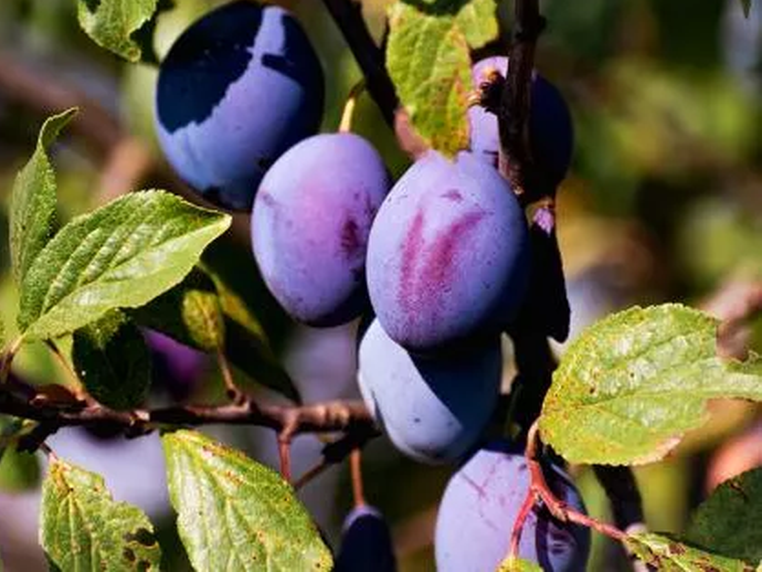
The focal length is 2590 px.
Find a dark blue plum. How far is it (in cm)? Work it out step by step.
Pixel: (236, 99)
Edge pixels: (200, 192), (271, 6)
Size in the image = √((271 − 200)² + (192 − 6)²) = 199 px
Real size ≈ 4.2 cm
Distance from the camera = focal length × real size ÷ size in the image = 2590 × 4.2 ÷ 199 = 54.7 cm
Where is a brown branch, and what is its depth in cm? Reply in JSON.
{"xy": [92, 408], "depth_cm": 50.7}
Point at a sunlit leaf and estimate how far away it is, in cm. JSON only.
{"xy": [441, 41], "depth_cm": 50.0}
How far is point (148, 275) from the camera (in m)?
0.483
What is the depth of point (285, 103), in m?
0.543
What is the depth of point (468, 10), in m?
0.508
